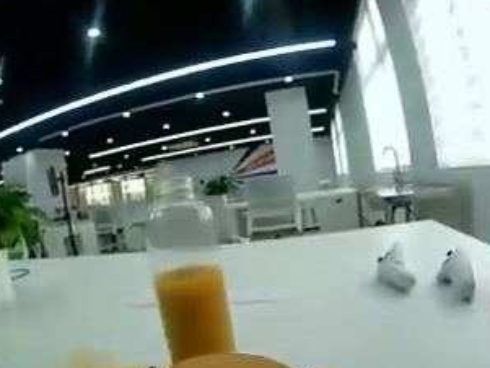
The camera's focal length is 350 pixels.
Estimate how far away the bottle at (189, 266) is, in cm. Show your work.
Actual size ≈ 5.8 cm
Edge pixels: (155, 273), (219, 261)
Size in pixels = √((219 - 155)² + (273 - 261)²) = 65 px
Depth = focal length × actual size / size in pixels = 350 × 5.8 / 65 = 31.2 cm
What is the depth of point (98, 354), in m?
0.409
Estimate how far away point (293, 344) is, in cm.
38.9
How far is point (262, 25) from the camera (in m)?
3.625
